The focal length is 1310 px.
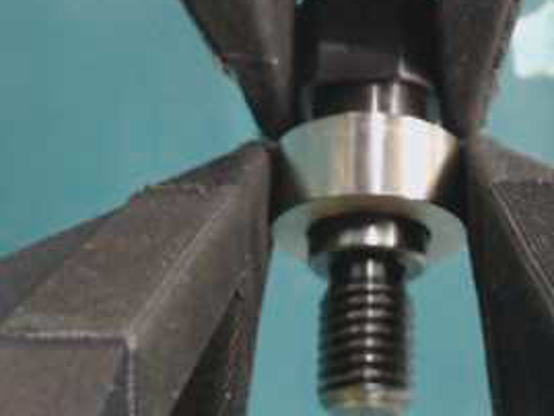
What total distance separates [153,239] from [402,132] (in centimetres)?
5.1

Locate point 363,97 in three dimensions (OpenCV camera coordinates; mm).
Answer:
(10, -13, 149)

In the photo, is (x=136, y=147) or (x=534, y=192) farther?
(x=136, y=147)

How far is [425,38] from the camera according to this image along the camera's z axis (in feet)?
0.453

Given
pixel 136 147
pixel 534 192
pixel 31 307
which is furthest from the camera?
pixel 136 147

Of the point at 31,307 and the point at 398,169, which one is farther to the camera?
the point at 398,169

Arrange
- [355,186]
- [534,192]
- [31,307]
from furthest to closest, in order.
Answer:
[355,186] > [534,192] > [31,307]

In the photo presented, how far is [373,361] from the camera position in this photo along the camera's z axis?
14.5 centimetres

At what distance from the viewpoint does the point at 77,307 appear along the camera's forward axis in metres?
0.092

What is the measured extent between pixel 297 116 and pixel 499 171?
23mm

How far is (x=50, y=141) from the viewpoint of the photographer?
0.326 meters

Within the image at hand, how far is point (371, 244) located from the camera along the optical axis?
0.494ft

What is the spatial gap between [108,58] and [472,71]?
0.674 ft

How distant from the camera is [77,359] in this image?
0.273 ft

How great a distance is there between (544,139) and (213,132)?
79 mm

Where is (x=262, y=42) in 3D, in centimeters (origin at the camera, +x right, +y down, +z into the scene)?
(-0.2, -1.7, 13.5)

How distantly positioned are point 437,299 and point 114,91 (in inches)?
3.72

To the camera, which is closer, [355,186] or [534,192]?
[534,192]

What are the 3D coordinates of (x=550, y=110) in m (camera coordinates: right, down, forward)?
(0.064, -0.023, 0.305)

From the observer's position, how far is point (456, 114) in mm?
138

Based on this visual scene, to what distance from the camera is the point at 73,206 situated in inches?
12.65

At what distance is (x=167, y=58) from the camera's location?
1.065 feet

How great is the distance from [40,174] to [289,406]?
0.083m
